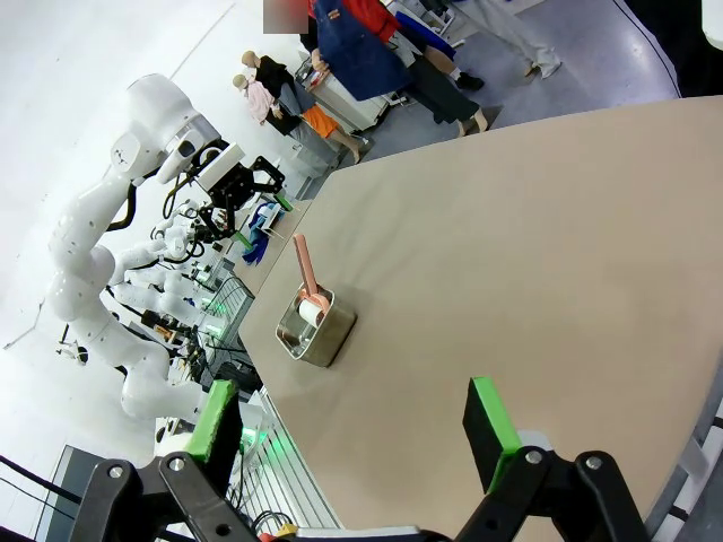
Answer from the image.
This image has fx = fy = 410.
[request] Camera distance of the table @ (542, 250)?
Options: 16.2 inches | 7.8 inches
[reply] 16.2 inches
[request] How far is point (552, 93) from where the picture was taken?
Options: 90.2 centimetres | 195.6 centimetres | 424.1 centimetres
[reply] 195.6 centimetres
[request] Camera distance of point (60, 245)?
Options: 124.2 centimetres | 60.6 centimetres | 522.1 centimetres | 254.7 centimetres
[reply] 60.6 centimetres
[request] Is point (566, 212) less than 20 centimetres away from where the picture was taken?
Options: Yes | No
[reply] No
